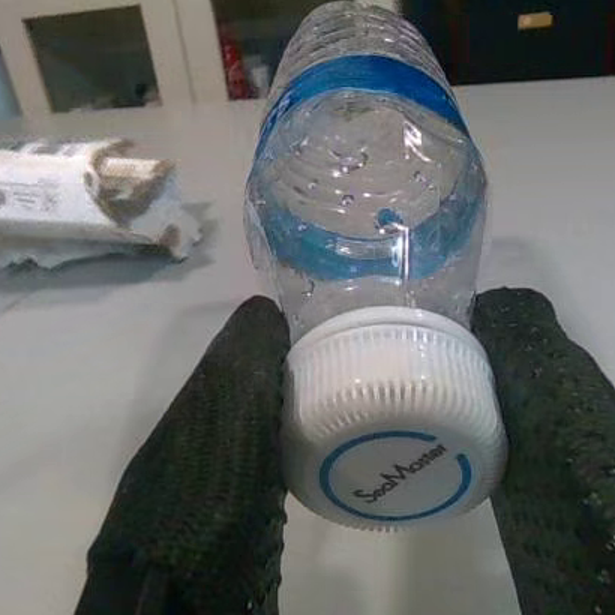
Judged by distance to the camera, the bottle versus the white cap at (393, 435) is farther.
Considering only the image's vertical axis, the way the bottle lies from the white cap at (393, 435) is up.
